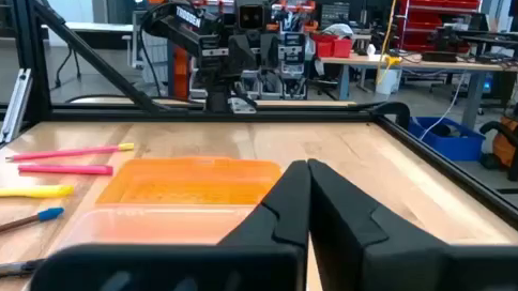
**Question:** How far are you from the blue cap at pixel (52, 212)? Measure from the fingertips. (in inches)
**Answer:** 16.1

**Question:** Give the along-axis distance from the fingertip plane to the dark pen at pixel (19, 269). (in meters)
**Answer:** 0.150

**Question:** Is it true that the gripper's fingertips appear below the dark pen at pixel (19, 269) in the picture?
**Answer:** no

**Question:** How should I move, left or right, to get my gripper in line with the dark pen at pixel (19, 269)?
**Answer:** left

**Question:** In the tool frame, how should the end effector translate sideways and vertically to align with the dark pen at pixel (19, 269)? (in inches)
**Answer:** left 9.7 / down 7.5

